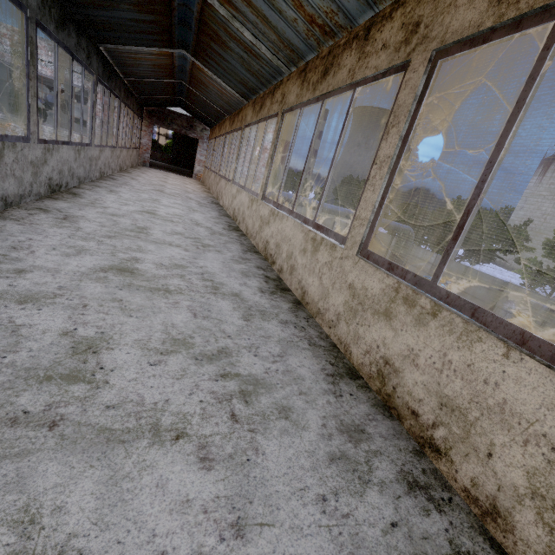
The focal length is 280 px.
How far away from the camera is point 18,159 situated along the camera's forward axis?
364 centimetres

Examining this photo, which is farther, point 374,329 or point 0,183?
point 0,183

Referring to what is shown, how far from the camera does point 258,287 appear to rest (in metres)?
3.32

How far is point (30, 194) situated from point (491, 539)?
5.89 meters

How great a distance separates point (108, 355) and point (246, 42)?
5.21 meters

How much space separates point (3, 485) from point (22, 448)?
138 mm

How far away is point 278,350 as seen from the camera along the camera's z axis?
219cm

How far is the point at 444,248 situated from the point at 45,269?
31.0 meters

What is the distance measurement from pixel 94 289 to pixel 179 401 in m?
1.41

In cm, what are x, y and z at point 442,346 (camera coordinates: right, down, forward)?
(95, 40, 160)

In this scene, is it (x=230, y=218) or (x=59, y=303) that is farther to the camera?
(x=230, y=218)

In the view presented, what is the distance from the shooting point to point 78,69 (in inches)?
518

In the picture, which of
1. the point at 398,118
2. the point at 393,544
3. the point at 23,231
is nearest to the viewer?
the point at 393,544

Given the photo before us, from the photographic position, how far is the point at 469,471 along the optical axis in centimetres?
139

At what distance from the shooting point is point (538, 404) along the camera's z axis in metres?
1.18

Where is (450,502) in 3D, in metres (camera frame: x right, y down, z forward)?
(0.85, 1.11, 1.37)

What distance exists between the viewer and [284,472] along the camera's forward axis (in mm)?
1287

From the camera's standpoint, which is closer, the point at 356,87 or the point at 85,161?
the point at 356,87

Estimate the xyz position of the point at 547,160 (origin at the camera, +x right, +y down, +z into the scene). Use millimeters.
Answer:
(72278, -31208, 74250)

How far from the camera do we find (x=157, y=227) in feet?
15.0

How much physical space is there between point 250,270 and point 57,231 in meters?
2.34

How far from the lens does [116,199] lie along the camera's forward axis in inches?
228

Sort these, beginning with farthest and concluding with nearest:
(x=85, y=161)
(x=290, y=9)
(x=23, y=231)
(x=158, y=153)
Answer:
(x=158, y=153)
(x=85, y=161)
(x=290, y=9)
(x=23, y=231)
